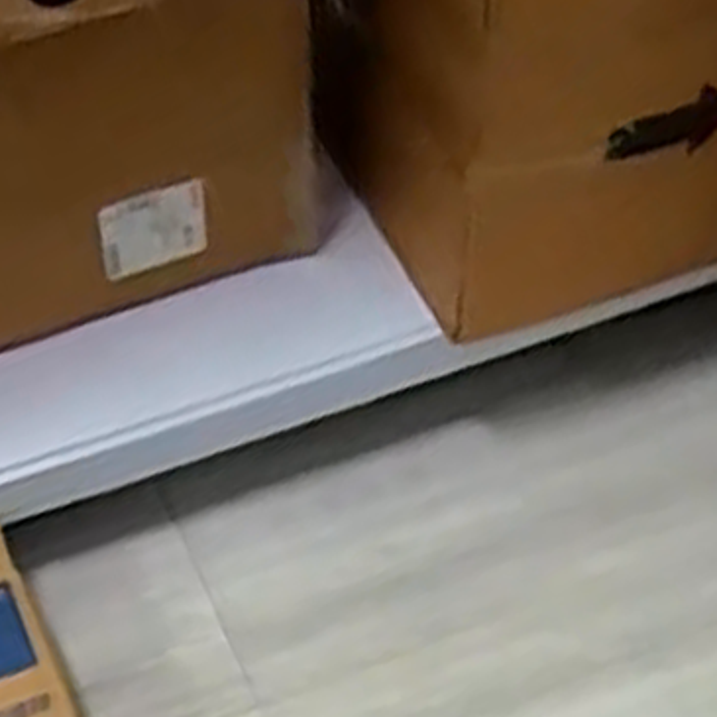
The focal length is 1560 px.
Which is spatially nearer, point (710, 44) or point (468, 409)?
point (710, 44)

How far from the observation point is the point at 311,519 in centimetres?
128.7

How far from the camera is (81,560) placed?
125.6 centimetres

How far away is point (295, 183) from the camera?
123.6 cm

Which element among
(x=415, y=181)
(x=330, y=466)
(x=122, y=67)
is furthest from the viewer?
(x=330, y=466)

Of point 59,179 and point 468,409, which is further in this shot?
point 468,409

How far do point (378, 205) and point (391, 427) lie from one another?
0.22m

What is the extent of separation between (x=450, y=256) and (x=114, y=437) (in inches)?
11.31

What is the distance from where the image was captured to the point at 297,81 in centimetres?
115.9

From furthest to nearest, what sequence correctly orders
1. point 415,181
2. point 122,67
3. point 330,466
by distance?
point 330,466, point 415,181, point 122,67

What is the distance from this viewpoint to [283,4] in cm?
108.9

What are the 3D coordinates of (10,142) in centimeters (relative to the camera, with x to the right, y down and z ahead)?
(-23.8, -14.8, 106.2)

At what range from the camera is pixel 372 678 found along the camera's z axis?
1186 mm

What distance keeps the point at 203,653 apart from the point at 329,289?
30.4cm

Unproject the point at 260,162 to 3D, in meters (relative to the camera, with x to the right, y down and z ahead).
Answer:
(-0.076, -0.150, 1.199)

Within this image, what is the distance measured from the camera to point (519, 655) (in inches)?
47.13

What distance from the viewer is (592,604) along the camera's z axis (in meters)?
1.23

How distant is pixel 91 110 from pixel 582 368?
20.93 inches

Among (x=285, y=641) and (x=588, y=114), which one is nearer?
(x=588, y=114)

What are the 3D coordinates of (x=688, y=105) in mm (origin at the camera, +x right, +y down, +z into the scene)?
(228, -175, 1101)

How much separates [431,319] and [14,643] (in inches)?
15.79

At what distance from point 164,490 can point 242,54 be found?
0.36 meters

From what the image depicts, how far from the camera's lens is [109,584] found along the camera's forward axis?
1256mm
